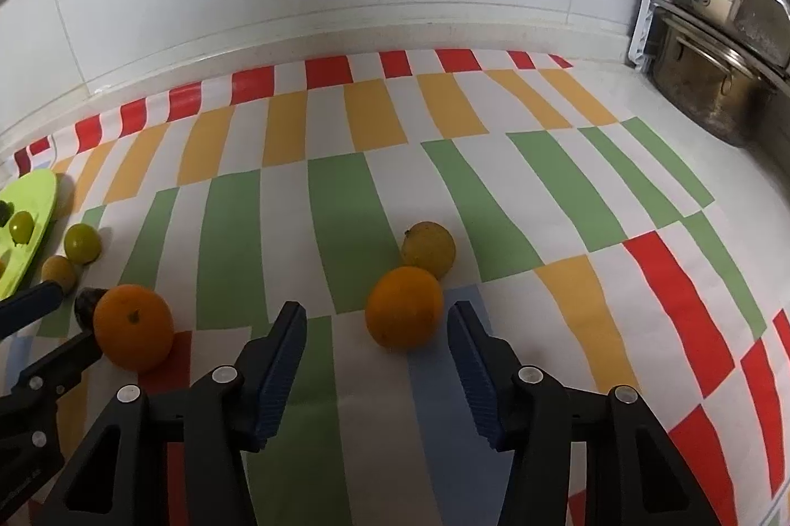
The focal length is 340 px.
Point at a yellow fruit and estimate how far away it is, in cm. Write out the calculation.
Position in the image: (428, 247)
Opposite edges: (405, 237), (454, 258)
Size in pixels = √((454 − 405)² + (258 − 237)²) = 53 px
True size ≈ 2.4 cm
Distance = focal length × true size ÷ size in pixels = 340 × 2.4 ÷ 53 = 15.4 cm
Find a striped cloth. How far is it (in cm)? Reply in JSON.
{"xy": [237, 194], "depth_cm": 20.6}
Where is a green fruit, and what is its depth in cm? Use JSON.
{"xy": [82, 244], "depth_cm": 16.0}
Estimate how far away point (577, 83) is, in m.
0.301
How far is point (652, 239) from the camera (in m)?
0.168
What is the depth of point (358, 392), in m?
0.125
